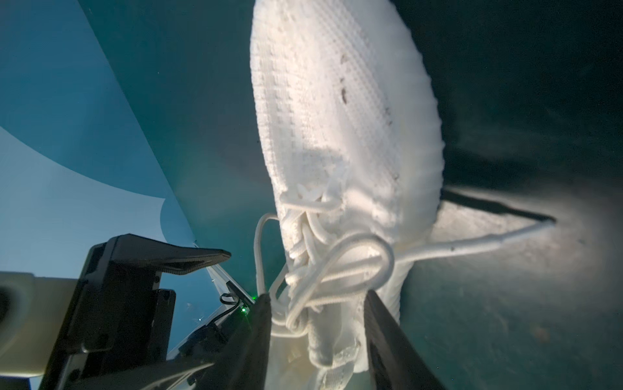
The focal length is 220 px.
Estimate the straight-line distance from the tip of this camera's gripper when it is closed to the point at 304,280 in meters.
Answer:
0.02

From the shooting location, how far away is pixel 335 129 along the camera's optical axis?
0.09 metres

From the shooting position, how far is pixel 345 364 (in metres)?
0.14

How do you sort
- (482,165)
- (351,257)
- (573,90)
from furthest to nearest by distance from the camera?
(351,257)
(482,165)
(573,90)

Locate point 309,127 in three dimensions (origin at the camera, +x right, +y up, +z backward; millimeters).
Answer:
(-3, 23, -105)

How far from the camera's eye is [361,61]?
75 millimetres

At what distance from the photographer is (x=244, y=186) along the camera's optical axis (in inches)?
9.93

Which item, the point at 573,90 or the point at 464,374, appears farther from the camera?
the point at 464,374

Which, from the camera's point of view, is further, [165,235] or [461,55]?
[165,235]

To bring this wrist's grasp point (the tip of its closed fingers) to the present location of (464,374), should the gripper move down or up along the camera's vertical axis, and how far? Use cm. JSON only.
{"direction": "down", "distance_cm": 7.0}

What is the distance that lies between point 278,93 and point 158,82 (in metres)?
0.28

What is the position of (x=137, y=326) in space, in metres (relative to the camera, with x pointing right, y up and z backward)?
(-0.135, -0.105, -0.165)

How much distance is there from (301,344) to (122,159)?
23.43 inches

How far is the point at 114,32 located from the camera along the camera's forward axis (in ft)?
1.11

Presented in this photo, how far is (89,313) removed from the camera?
0.450ft

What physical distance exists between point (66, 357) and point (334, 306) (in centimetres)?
15.9

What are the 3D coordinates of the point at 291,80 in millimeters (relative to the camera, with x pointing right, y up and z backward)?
(-11, 42, -101)

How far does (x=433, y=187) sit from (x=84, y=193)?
2.240ft

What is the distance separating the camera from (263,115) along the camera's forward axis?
10.9cm

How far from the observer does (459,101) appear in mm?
84

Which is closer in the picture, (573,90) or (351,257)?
(573,90)

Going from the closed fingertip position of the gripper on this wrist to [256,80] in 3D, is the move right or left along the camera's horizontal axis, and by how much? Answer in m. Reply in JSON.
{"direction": "left", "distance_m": 0.027}

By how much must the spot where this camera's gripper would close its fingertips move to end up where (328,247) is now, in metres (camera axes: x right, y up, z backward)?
(0.008, 0.018, -0.016)

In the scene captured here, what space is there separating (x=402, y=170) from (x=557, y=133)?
48mm

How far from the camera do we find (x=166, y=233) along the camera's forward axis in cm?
61.5

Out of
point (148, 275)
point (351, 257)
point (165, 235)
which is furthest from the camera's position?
point (165, 235)

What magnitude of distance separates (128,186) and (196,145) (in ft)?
1.23
